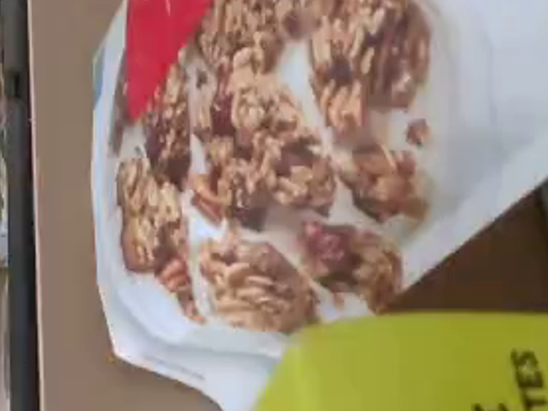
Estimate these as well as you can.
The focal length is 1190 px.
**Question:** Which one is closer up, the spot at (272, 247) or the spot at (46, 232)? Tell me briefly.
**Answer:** The spot at (272, 247), it seems.

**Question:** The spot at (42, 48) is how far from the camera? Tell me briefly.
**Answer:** Around 34.1 cm.

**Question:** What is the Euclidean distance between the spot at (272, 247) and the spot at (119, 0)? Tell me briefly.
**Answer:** Roughly 14.5 cm in a straight line.

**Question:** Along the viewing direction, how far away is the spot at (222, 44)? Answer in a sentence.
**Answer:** It's roughly 23.8 cm from the lens.

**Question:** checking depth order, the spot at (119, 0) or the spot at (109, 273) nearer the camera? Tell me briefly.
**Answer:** The spot at (109, 273), by the look of it.

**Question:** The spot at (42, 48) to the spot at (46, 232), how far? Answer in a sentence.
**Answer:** It's about 6.2 cm.

